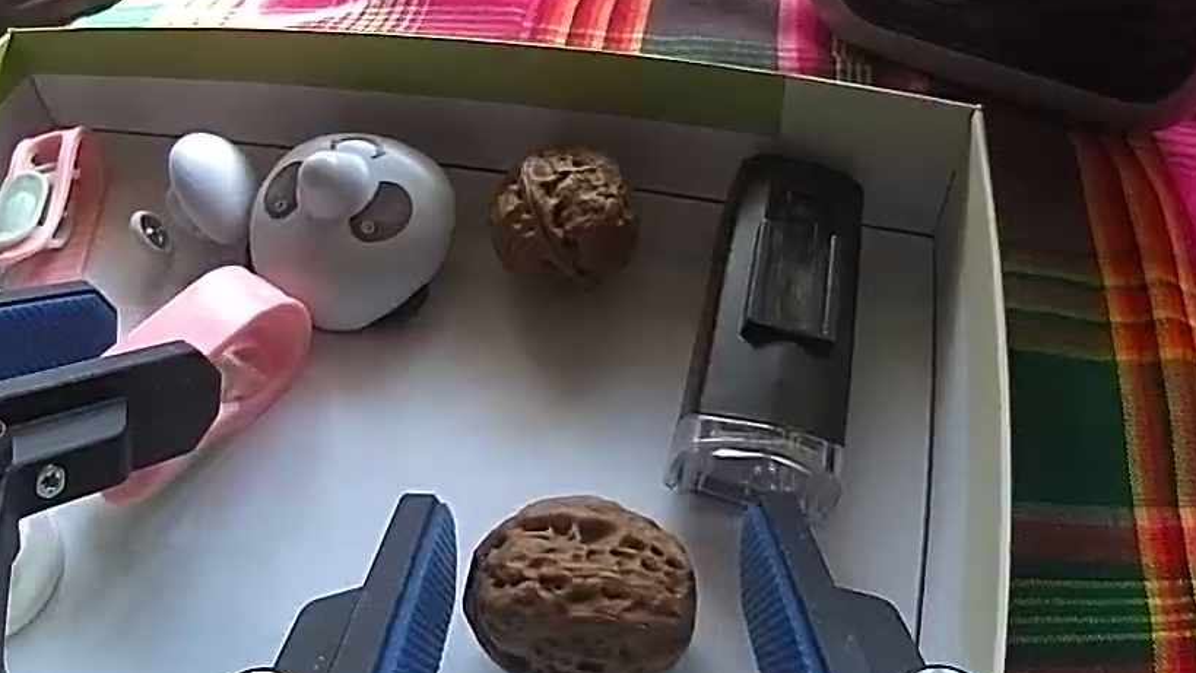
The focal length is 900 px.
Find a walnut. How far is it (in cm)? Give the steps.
Pixel: (576, 590)
Edge pixels: (466, 592), (694, 592)
Span in pixels = 694 − 466 = 228 px
Physical span ≈ 3.0 cm
Distance = focal length × physical span ÷ span in pixels = 900 × 3.0 ÷ 228 = 11.8 cm
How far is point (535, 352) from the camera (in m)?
0.17
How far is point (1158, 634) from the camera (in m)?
0.12
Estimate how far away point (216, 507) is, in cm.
14.8
